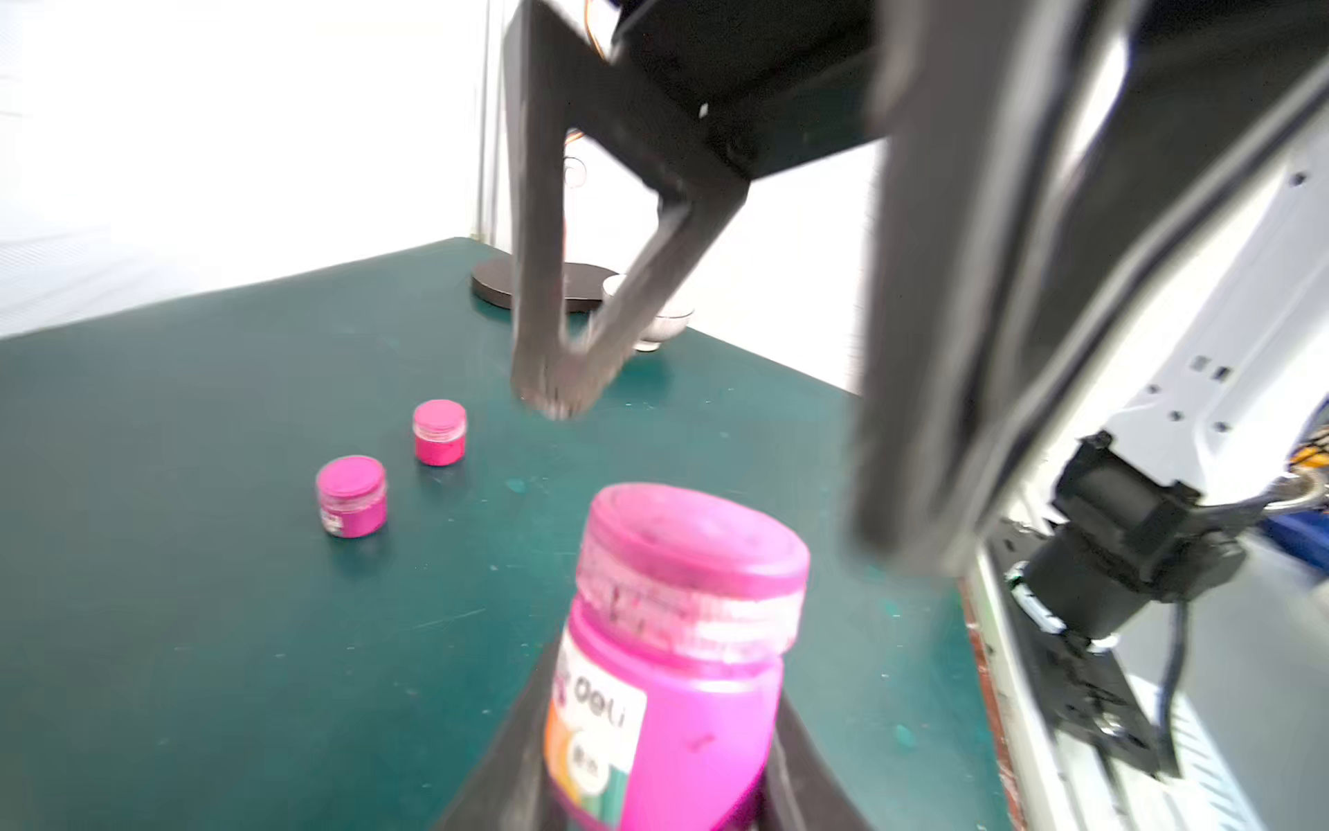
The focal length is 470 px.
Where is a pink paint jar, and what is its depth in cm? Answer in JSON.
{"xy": [685, 613], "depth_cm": 5.9}
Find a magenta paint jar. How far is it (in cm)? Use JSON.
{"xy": [440, 417], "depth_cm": 33.0}
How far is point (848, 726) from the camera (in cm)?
25.9
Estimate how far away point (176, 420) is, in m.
0.312
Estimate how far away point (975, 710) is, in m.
0.286
